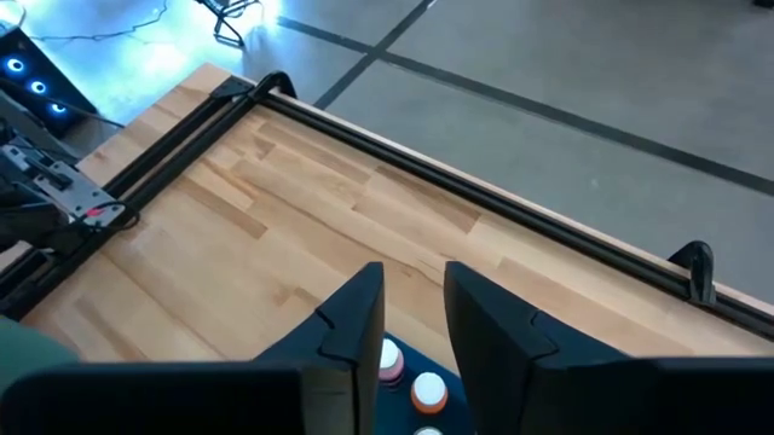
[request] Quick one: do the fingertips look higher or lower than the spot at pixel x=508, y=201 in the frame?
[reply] Lower.
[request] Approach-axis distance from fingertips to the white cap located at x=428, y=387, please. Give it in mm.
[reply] ~175 mm.
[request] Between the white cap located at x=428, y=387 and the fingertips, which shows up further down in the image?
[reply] The white cap located at x=428, y=387.
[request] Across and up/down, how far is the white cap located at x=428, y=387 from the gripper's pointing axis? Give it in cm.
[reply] Right by 2.8 cm, down by 20.9 cm.
